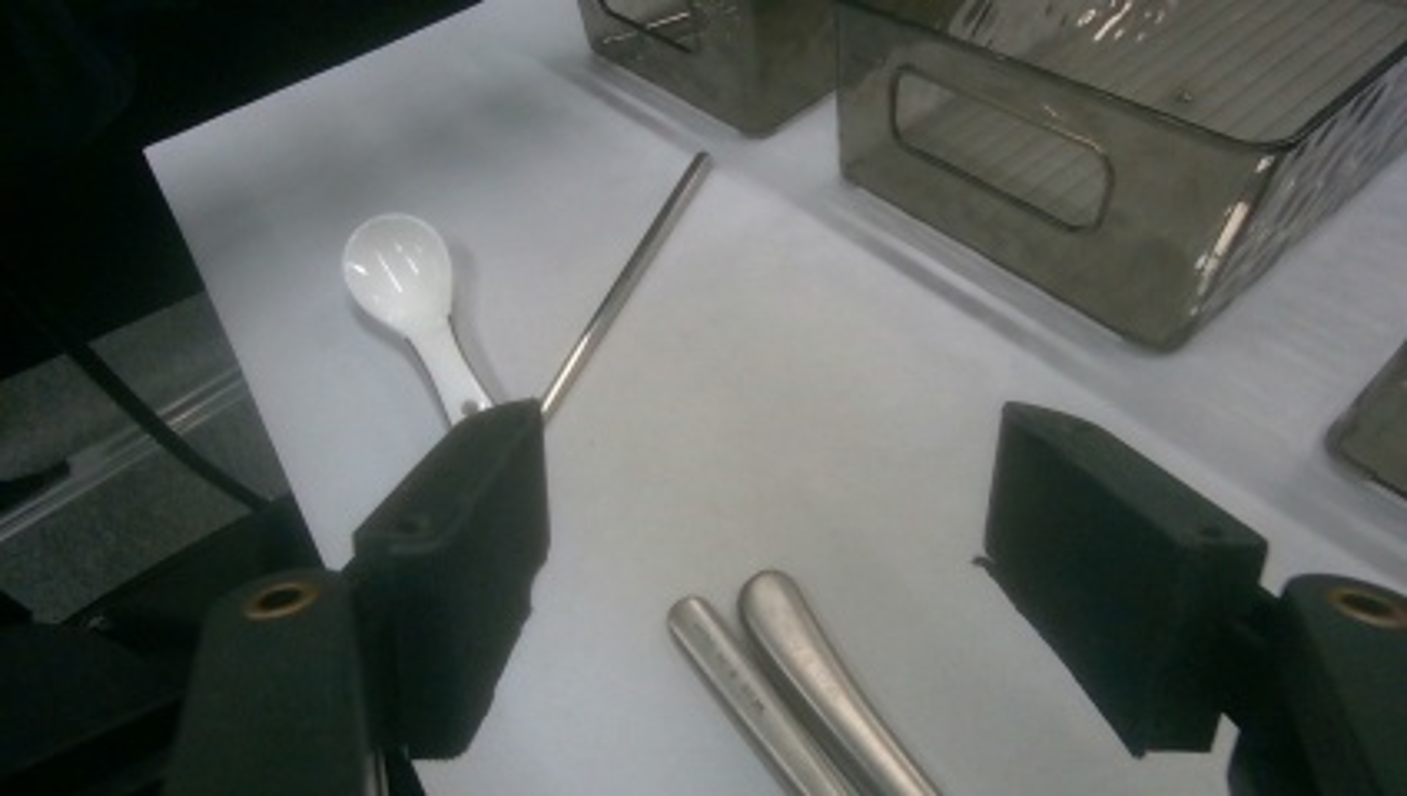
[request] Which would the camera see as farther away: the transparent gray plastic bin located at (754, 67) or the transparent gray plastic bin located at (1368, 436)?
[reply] The transparent gray plastic bin located at (754, 67).
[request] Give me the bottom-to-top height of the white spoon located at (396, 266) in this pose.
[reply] 0.020 metres.
